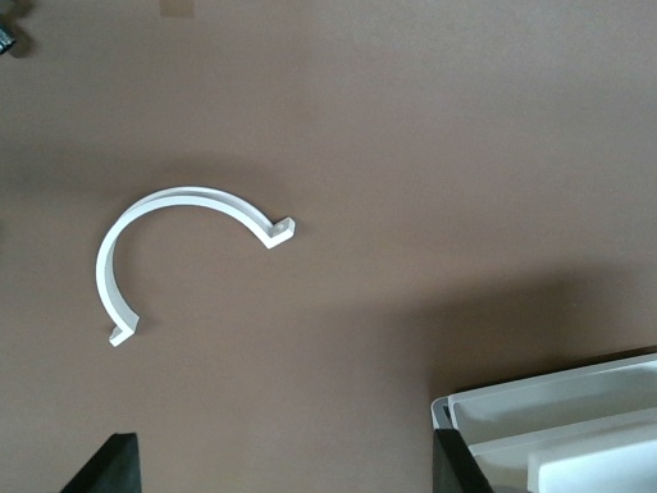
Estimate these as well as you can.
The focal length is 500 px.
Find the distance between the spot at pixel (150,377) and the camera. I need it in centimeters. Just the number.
48.7

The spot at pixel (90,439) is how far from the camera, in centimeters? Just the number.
51.4

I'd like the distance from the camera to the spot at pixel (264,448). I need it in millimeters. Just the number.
548

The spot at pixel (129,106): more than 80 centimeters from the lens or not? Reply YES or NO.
NO

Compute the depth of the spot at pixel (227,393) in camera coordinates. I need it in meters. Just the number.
0.506

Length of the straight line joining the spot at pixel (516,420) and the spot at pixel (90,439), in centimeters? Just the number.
45.3

